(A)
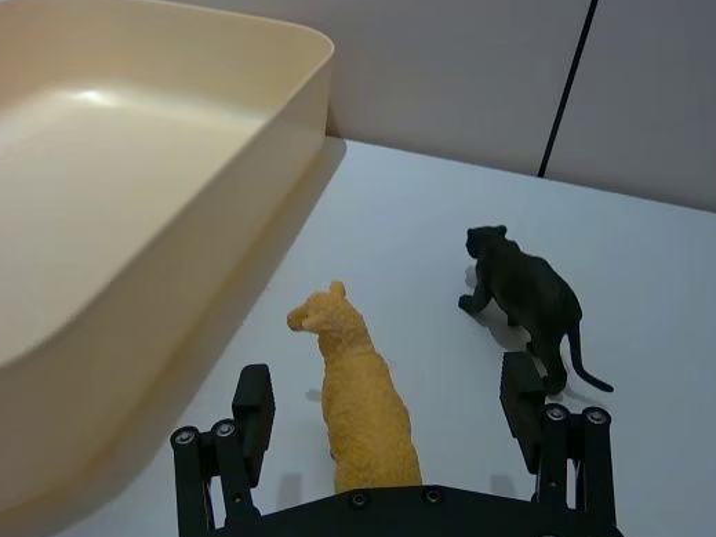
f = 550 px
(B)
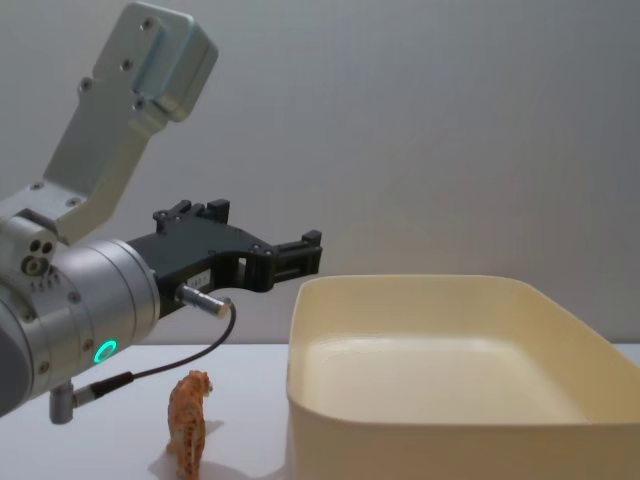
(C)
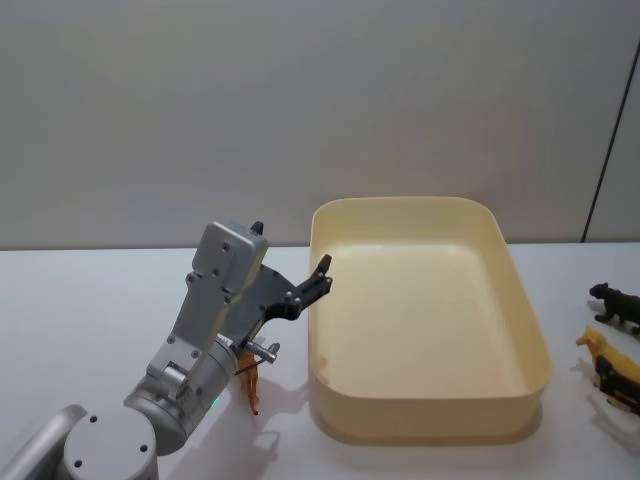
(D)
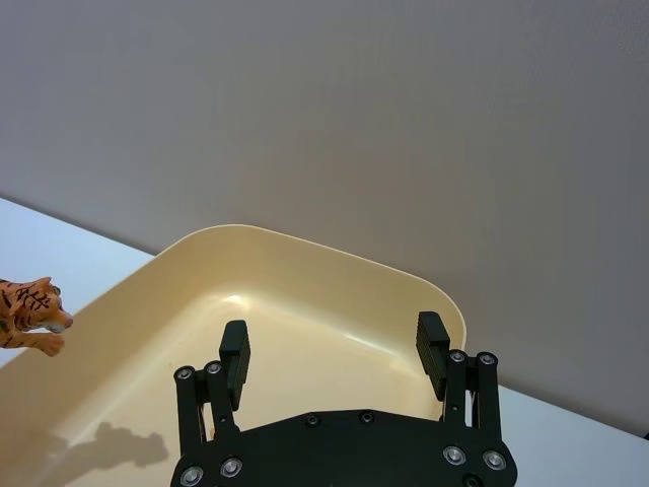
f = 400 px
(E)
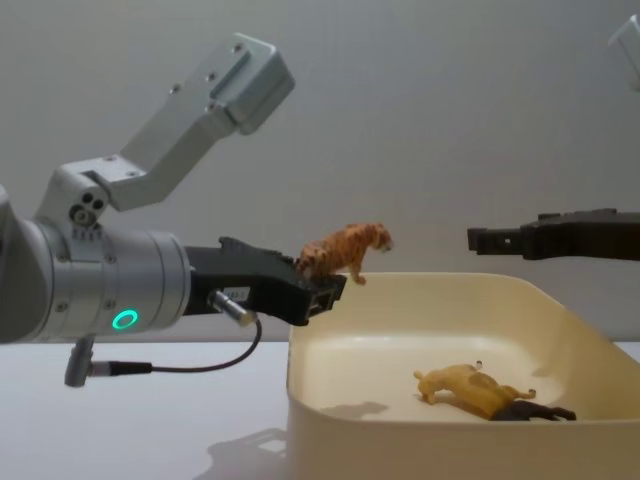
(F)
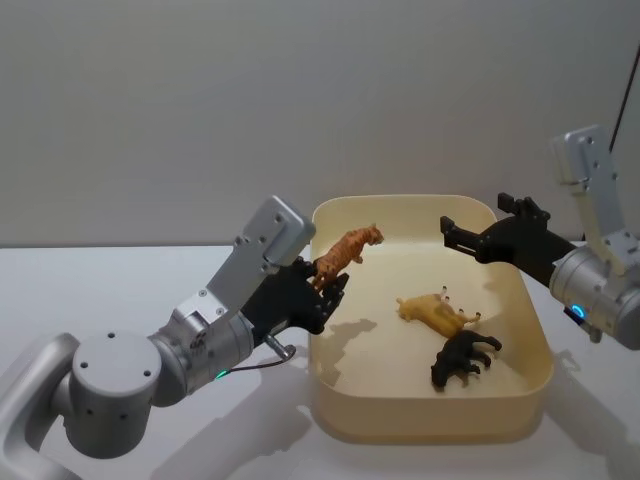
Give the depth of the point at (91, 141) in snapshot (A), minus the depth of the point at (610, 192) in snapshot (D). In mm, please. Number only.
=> 187
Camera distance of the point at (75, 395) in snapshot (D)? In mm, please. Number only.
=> 278
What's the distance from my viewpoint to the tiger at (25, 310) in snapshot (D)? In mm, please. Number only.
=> 169
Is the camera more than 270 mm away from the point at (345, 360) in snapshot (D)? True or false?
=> True
